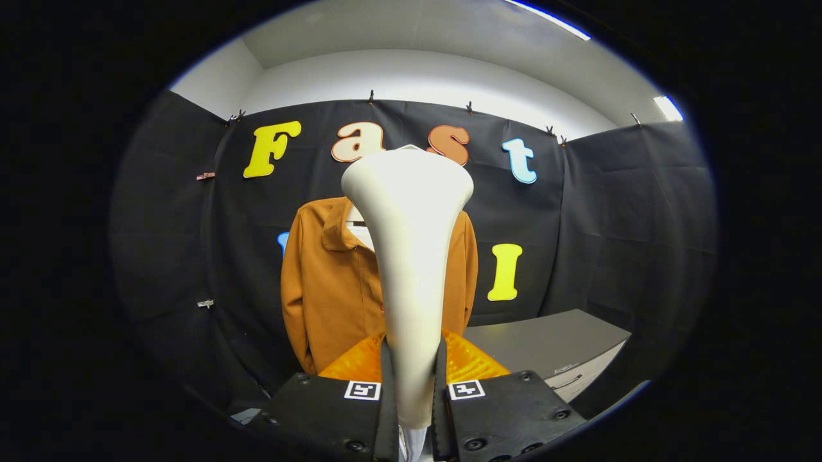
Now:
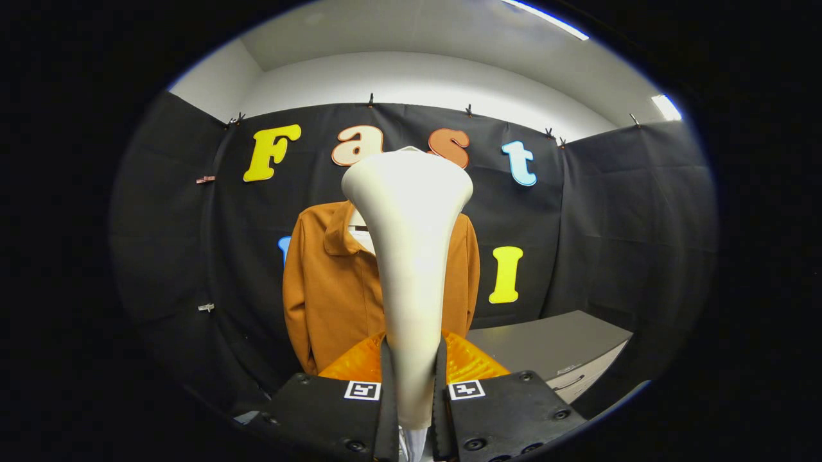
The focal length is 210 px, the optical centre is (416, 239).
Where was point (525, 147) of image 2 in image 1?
[526, 144]
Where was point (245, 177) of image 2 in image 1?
[245, 173]
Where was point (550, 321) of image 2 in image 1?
[548, 320]
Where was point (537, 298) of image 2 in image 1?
[536, 296]
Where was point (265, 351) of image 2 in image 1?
[264, 348]
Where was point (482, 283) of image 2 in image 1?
[480, 280]
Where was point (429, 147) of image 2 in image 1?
[429, 144]
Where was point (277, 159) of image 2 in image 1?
[277, 155]
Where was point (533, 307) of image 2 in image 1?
[532, 305]
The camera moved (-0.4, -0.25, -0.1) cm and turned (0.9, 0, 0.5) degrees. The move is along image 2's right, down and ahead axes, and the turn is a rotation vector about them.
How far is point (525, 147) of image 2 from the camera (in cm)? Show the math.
Match in image 1: (526, 144)
Lens distortion: too large to triangulate
Estimated depth ≈ 91.6 cm
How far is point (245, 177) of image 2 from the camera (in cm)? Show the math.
Match in image 1: (245, 173)
Lens distortion: too large to triangulate
Estimated depth ≈ 68.0 cm
